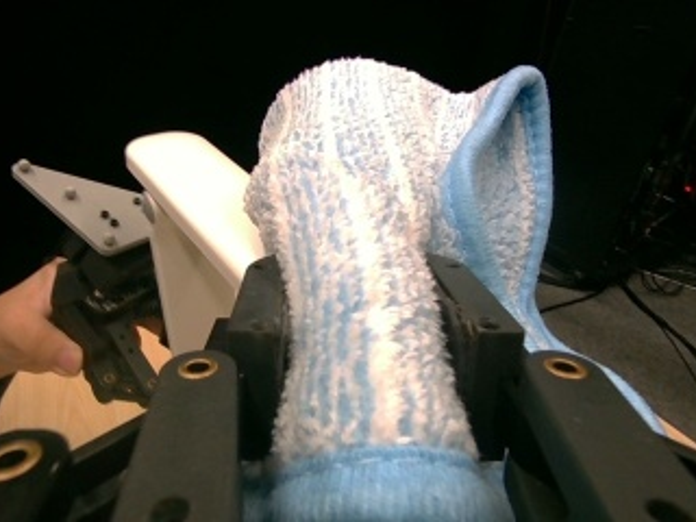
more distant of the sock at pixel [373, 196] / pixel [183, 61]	Pixel [183, 61]
